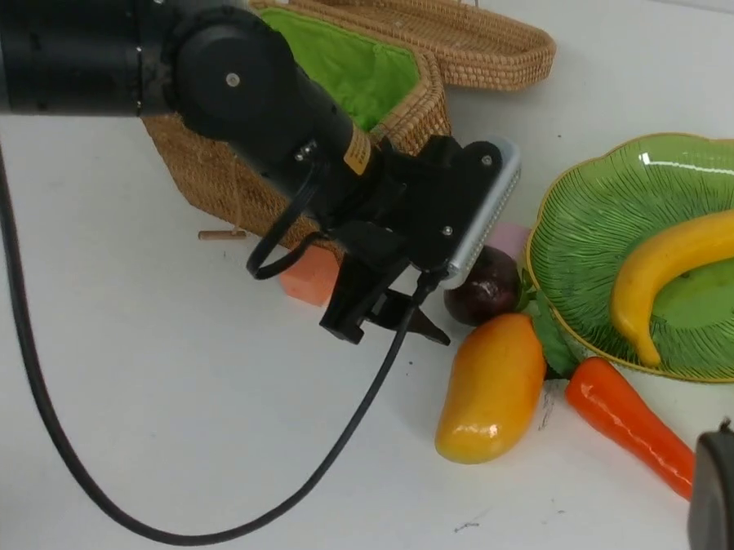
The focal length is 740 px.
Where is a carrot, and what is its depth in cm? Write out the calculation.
Position in the image: (604, 398)
Edge pixels: (620, 446), (652, 413)
Apparent size = √((652 - 620)² + (446 - 413)²) = 46 px
Physical size ≈ 3.1 cm
Distance from the camera = focal length · physical size / apparent size = 740 · 3.1 / 46 = 49.9 cm
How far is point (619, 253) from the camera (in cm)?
61.3
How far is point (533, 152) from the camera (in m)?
0.710
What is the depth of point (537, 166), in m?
0.697
